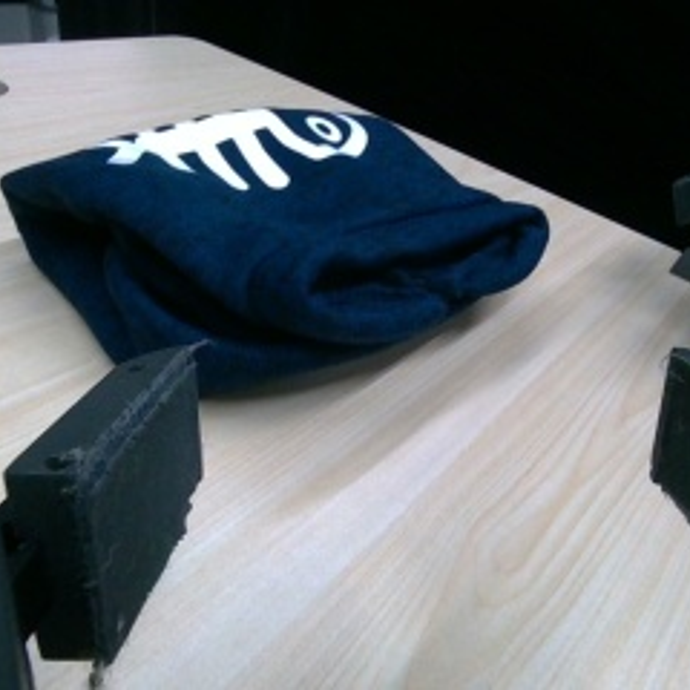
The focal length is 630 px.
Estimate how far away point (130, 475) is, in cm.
7.2
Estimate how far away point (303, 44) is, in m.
1.563
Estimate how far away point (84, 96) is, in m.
0.435
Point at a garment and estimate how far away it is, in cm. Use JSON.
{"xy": [265, 237], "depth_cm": 21.9}
